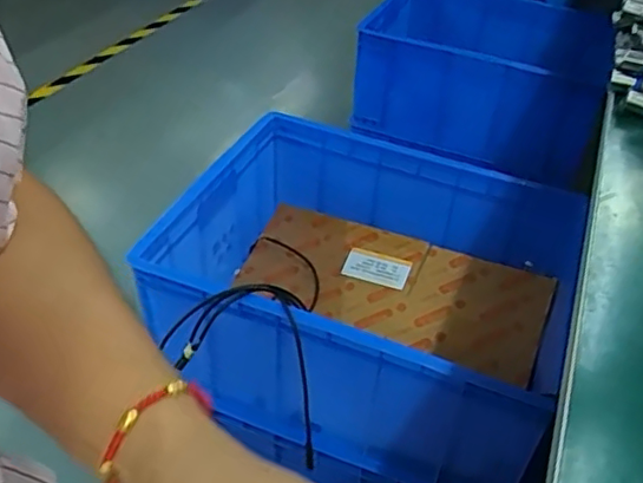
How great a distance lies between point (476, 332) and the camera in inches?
36.74

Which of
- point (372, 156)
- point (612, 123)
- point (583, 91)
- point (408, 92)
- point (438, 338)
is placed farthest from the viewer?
point (408, 92)

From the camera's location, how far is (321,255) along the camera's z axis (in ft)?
3.375

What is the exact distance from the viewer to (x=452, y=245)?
1.057 meters

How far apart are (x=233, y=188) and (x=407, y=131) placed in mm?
638

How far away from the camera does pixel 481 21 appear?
152.1cm

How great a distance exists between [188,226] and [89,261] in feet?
1.862

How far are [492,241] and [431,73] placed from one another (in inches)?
19.53

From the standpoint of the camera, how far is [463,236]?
104.6 cm

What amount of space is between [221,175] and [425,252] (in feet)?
1.063

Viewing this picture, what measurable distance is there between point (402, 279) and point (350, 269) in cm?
8.2

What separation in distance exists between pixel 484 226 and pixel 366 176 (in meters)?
0.201

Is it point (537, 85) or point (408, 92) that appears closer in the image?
point (537, 85)

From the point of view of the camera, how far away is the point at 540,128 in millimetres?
1361

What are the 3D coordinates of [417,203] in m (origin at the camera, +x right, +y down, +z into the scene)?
(0.152, -0.060, 1.049)

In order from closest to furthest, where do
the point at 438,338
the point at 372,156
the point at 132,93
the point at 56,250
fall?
1. the point at 56,250
2. the point at 438,338
3. the point at 372,156
4. the point at 132,93

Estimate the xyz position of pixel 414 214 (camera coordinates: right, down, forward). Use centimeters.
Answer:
(15.0, -4.4, 106.1)

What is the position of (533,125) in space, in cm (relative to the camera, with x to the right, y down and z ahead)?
(44.5, -24.2, 136.9)

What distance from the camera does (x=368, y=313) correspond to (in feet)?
3.178

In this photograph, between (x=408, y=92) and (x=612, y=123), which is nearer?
(x=612, y=123)

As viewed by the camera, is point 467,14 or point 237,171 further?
point 467,14

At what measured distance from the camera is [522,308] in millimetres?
935

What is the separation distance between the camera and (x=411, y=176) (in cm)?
101.7
